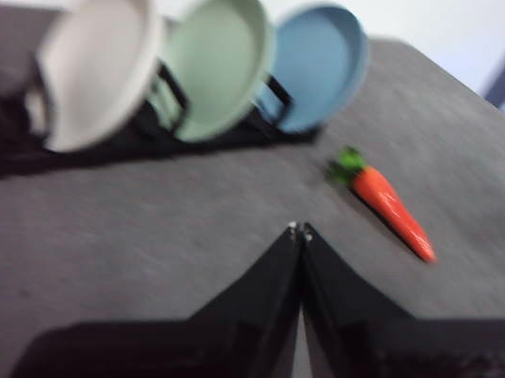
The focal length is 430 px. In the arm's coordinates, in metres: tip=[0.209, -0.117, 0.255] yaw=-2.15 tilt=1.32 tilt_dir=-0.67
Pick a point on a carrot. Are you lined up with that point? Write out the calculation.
Carrot: at (365, 180)
Spot straight below the gripper: below the image
Gap right in the image: about 0.163 m
Gap up in the image: about 0.339 m
Image right, in the arm's axes = (cos(yaw), sin(yaw)) = (cos(-2.15), sin(-2.15)) = (-0.547, -0.837)
Image up, in the arm's axes = (-sin(yaw), cos(yaw)) = (0.837, -0.547)
Move = gap right * image right + gap up * image up = 0.163 * (-0.547, -0.837) + 0.339 * (0.837, -0.547) = (0.195, -0.322) m
Target = tip + move = (0.209, -0.117) + (0.195, -0.322) = (0.404, -0.439) m
Distance to move = sqrt(0.195^2 + (-0.322)^2) = 0.376 m
Lined up (within 0.02 m)? 0.376 >= 0.02, so no
